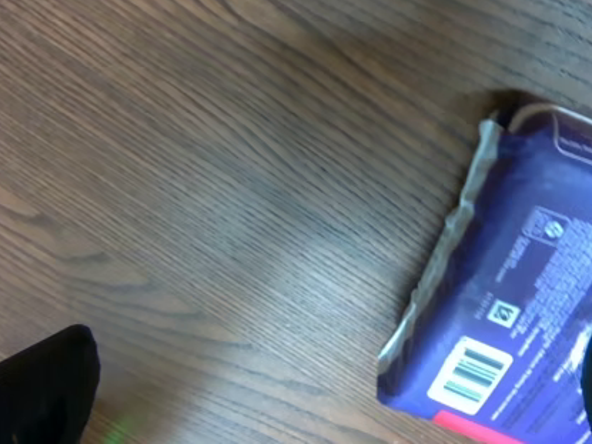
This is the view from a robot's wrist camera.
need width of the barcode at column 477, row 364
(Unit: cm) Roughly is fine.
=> 2 centimeters
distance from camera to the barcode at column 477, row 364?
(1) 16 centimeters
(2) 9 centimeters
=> 1
